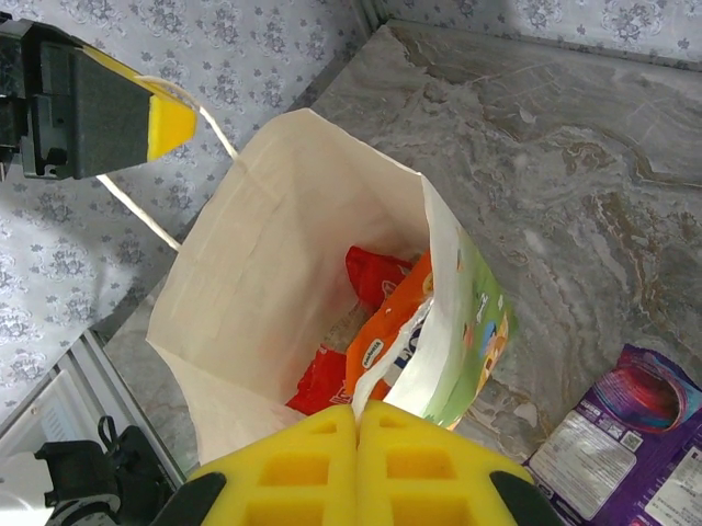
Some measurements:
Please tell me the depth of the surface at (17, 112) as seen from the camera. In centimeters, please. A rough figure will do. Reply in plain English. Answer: From the viewpoint of this photo, the surface at (17, 112) is 18 cm away.
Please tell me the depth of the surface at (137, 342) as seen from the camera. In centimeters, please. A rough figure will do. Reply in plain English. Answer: From the viewpoint of this photo, the surface at (137, 342) is 62 cm away.
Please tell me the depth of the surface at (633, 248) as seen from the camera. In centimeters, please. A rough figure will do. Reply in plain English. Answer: From the viewpoint of this photo, the surface at (633, 248) is 42 cm away.
